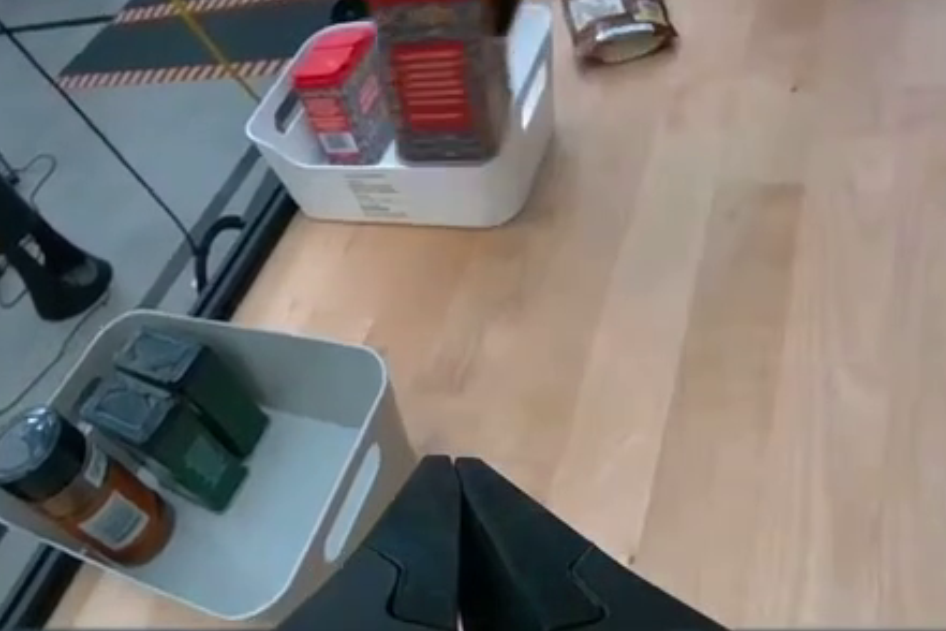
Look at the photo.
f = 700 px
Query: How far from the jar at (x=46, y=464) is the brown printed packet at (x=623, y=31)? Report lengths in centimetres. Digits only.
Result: 50.1
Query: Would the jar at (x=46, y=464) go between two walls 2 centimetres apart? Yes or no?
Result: no
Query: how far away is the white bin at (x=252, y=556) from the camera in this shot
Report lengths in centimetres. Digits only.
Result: 37.9
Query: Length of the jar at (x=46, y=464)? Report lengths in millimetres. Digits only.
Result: 108
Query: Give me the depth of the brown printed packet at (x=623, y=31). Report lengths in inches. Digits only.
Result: 20.7
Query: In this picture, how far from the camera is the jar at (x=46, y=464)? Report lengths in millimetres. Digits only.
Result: 325
